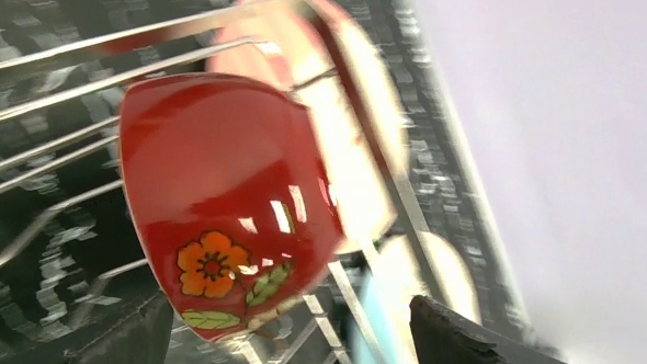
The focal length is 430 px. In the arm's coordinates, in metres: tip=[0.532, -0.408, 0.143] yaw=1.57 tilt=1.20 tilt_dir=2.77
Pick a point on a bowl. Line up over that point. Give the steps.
Bowl: at (226, 188)
Where the gripper would land: (144, 310)
Offset right in the picture: about -0.038 m (measured in the arm's xy plane; from this camera angle, the point appears right of the landing spot)
Offset up in the picture: about 0.030 m
Picture right, in the arm's axes = (cos(yaw), sin(yaw)) = (cos(1.57), sin(1.57)) = (0.001, 1.000)
Picture up, in the arm's axes = (-sin(yaw), cos(yaw)) = (-1.000, 0.001)
Move = offset right * picture right + offset up * picture up = -0.038 * (0.001, 1.000) + 0.030 * (-1.000, 0.001) = (-0.030, -0.038) m
Target = tip + move = (0.532, -0.408) + (-0.030, -0.038) = (0.502, -0.446) m
Distance to move = sqrt((-0.030)^2 + (-0.038)^2) = 0.048 m
Lined up before the move (within 0.02 m)? 0.048 >= 0.02, so no
